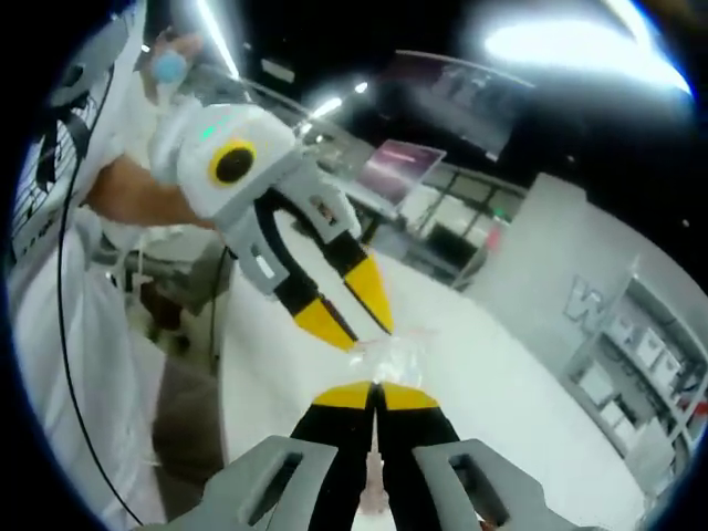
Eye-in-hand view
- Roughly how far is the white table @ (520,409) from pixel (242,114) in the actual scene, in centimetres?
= 53.4
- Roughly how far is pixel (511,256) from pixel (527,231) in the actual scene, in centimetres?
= 37.3
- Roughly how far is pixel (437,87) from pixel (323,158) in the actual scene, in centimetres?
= 431.8
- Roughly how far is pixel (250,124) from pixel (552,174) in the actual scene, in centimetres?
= 346.4
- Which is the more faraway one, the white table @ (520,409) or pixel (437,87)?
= pixel (437,87)
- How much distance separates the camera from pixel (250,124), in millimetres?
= 93
